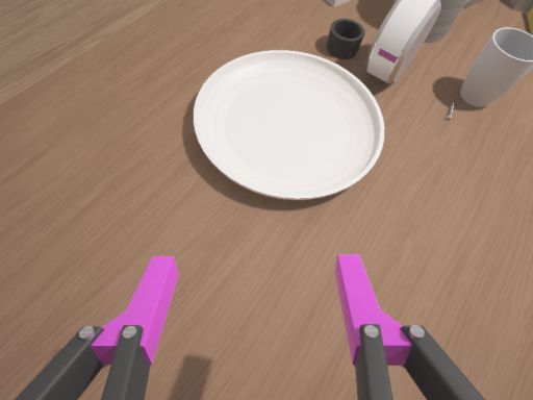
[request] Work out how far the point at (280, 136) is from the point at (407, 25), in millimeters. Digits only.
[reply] 153
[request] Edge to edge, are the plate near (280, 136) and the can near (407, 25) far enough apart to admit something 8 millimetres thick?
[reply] Yep
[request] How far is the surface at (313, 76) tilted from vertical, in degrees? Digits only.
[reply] 68
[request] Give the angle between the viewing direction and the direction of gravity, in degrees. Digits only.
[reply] 29
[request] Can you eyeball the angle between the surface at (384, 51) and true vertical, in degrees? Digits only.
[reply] 10
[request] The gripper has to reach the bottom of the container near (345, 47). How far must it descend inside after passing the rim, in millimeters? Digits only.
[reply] 19
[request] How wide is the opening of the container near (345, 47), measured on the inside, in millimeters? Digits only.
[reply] 31
